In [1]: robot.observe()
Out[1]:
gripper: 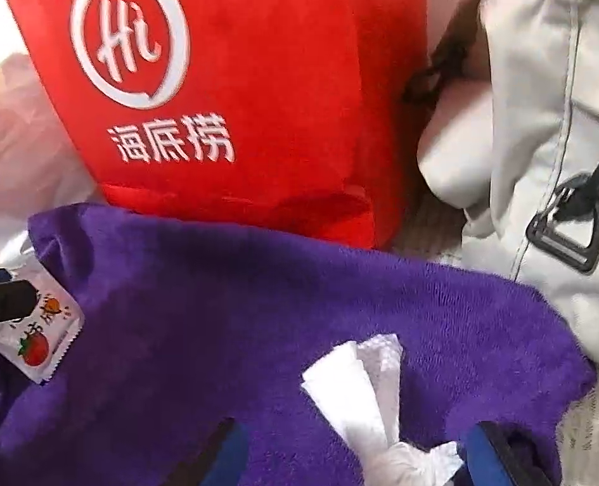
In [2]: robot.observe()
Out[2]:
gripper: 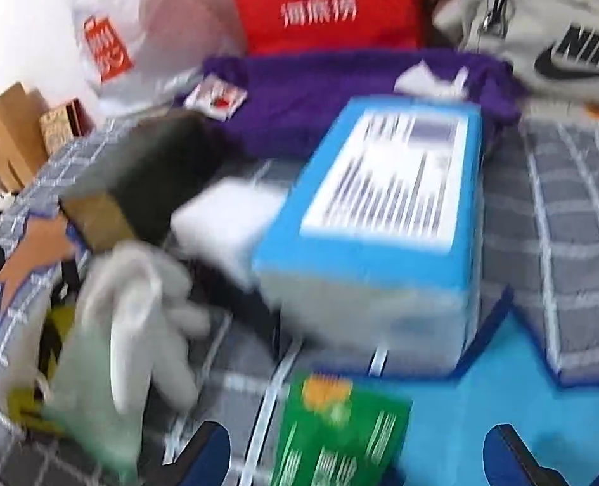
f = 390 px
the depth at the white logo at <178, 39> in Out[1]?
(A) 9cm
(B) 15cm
B
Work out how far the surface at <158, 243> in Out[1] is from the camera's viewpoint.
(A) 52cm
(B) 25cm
B
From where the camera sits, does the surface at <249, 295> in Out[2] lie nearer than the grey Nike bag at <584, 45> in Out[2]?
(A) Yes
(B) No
A
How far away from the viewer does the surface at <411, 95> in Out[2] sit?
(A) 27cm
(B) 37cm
B
